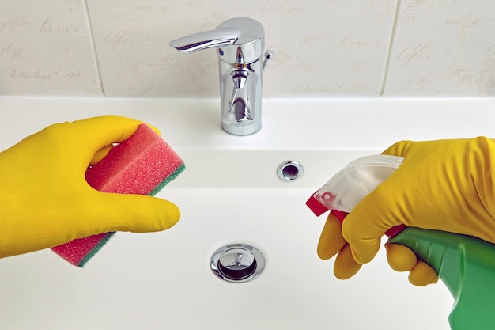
true distance the surface at (320,46) to the faucet lever handle near (206,39): 205 mm
depth reading for the faucet lever handle near (206,39): 955 mm
which farther the surface at (434,187) vs the surface at (320,46): the surface at (320,46)
the drain cover near (237,263) to the chrome faucet near (236,70) dist: 235 mm
